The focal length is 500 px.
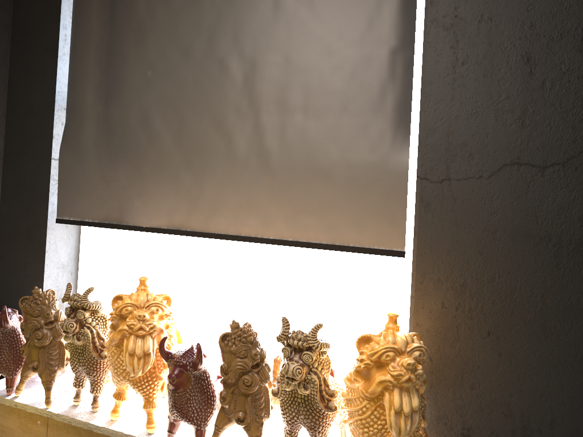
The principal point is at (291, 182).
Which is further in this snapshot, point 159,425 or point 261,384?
point 159,425

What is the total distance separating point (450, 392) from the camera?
6.66 feet

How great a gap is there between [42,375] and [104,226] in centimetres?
94

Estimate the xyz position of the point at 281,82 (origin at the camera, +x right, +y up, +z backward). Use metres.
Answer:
(-0.05, 0.52, -2.61)

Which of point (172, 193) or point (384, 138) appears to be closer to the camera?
point (384, 138)

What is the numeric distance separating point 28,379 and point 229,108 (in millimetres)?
1661

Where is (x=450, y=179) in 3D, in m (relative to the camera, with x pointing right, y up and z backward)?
(0.65, 0.01, -2.06)

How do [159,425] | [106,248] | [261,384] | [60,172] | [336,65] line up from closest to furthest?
1. [261,384]
2. [159,425]
3. [336,65]
4. [60,172]
5. [106,248]

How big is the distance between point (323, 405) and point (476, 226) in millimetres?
911

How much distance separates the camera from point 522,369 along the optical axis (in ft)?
6.35

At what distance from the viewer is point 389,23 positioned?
2409 millimetres

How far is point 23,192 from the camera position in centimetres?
329

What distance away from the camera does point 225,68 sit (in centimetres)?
275

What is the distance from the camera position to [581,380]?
6.09 ft

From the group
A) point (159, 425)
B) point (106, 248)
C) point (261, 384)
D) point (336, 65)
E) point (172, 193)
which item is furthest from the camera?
point (106, 248)

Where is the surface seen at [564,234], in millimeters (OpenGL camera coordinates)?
(1028, -196, -1896)

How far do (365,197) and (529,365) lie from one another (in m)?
0.97

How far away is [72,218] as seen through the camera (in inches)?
123

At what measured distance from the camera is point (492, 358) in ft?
6.48

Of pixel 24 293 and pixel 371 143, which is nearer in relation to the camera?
pixel 371 143

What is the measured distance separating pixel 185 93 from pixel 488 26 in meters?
1.61

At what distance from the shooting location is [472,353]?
2.00m

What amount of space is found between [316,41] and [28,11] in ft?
6.77
